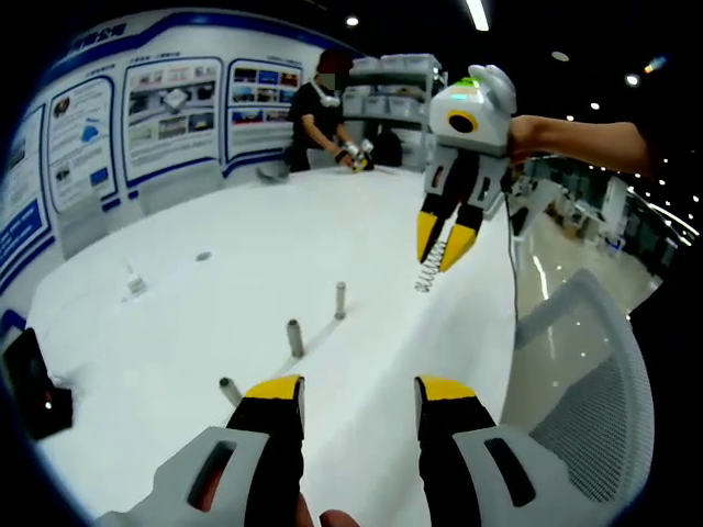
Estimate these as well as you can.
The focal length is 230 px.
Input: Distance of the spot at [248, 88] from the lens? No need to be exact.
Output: 157 cm
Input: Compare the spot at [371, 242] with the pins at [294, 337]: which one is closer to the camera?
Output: the pins at [294, 337]
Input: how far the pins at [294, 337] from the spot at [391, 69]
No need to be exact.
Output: 260 cm
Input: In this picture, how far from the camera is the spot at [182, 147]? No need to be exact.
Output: 137 cm
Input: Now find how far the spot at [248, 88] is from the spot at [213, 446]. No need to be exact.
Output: 255 cm
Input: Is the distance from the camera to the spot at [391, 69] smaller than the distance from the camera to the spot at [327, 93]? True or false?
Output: false
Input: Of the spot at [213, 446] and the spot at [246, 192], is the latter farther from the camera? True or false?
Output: true
